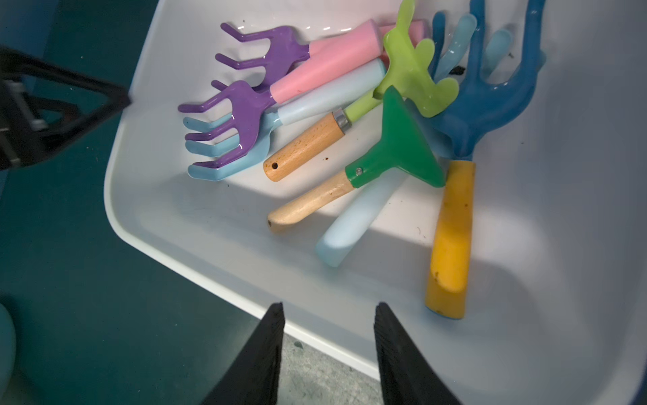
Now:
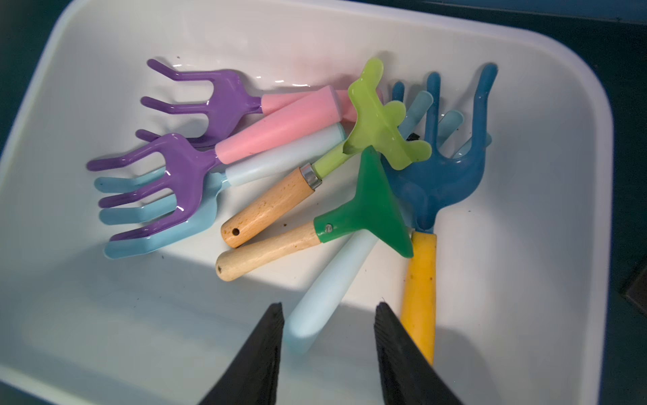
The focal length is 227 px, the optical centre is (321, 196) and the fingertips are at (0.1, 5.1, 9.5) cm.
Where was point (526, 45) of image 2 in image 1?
out of view
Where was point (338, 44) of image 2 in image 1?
out of view
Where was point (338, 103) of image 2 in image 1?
[378, 38]
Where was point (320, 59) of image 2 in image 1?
[364, 2]
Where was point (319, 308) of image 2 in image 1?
[349, 227]
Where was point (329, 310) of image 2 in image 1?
[360, 232]
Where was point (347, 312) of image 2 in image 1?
[377, 238]
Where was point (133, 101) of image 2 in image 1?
[210, 58]
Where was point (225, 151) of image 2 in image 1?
[278, 91]
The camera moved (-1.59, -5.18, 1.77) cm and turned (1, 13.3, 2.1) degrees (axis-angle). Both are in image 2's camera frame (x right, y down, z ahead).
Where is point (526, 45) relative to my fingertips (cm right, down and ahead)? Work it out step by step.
Same point in image 1: out of view, so can't triangulate
Estimated depth ≈ 14.0 cm
Right of the camera ≈ 12.7 cm
Down from the camera ≈ -8.7 cm
From the fingertips = (right, down, depth) - fingertips = (12.7, -8.7, 14.0) - (0.1, 5.1, 9.5) = (12.6, -13.8, 4.5) cm
Would the fingertips close on that exact spot? no
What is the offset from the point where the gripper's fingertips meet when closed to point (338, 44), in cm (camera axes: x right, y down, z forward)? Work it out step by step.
Same point in image 1: out of view, so can't triangulate
Estimated depth ≈ 17.0 cm
Right of the camera ≈ 1.3 cm
Down from the camera ≈ -10.5 cm
From the fingertips = (right, down, depth) - fingertips = (1.3, -10.5, 17.0) - (0.1, 5.1, 9.5) = (1.2, -15.6, 7.5) cm
Would the fingertips close on that exact spot? no
